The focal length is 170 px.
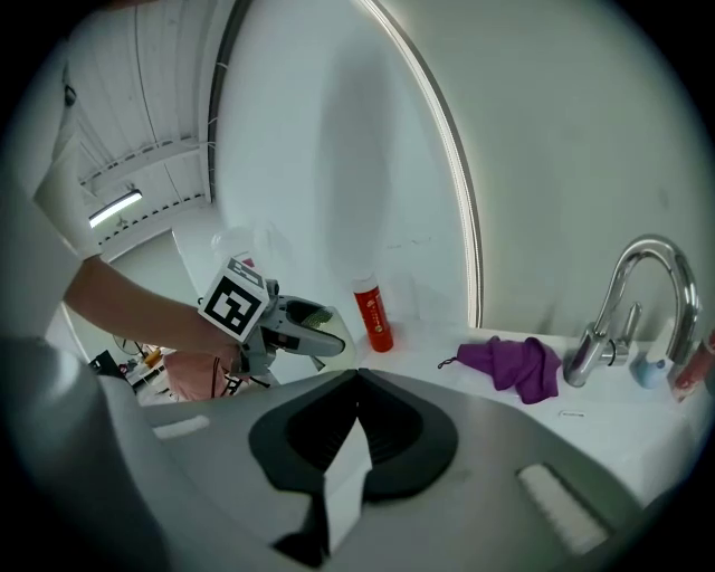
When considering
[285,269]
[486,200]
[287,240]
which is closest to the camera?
[486,200]

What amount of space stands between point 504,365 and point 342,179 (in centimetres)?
55.7

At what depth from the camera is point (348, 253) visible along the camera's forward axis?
1.730 ft

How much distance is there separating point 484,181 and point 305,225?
23.75 inches

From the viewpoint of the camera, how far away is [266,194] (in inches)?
30.69

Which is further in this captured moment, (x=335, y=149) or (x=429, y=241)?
(x=335, y=149)

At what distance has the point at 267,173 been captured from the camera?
0.680 metres

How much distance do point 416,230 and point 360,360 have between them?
1.188 feet

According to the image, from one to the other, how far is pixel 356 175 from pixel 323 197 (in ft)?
0.512

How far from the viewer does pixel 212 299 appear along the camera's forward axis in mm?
154

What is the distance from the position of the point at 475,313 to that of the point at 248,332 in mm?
575

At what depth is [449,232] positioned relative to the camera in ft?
0.962

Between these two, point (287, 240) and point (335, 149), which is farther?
point (287, 240)

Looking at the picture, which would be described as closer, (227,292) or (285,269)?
(227,292)

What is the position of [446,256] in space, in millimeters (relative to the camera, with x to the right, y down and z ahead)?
(180, -58, 317)

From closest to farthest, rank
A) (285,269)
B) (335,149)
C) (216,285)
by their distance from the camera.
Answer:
1. (216,285)
2. (335,149)
3. (285,269)

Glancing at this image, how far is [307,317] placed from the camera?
0.301 metres

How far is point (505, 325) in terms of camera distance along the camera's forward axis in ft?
1.372

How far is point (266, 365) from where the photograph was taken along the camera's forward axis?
205mm

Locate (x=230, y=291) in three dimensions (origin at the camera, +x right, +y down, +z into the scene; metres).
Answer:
(-0.139, 0.007, 0.159)

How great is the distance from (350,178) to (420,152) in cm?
19.3

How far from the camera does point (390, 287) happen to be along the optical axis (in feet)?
1.522

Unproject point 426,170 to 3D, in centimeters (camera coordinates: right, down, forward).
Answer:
(12.7, -21.3, 26.6)
